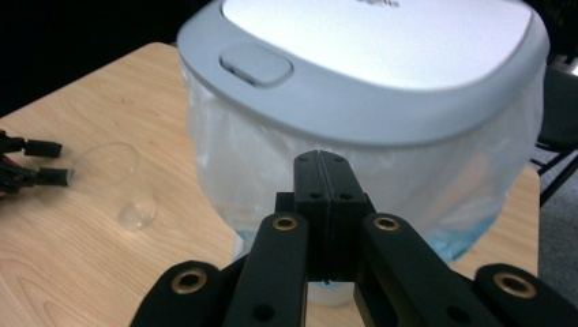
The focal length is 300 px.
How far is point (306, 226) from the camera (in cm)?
7.0
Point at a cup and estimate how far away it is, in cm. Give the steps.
Location: (105, 176)
Endpoints: (84, 153), (156, 209)
Size in the image = sqrt((156 - 84)**2 + (209 - 153)**2) = 91 px
Real size ~ 10.1 cm
Distance = focal length * real size / size in the image = 300 * 10.1 / 91 = 33.3 cm
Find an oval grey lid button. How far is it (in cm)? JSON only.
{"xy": [255, 64], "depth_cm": 13.7}
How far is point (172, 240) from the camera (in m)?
0.351
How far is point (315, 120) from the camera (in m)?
0.121
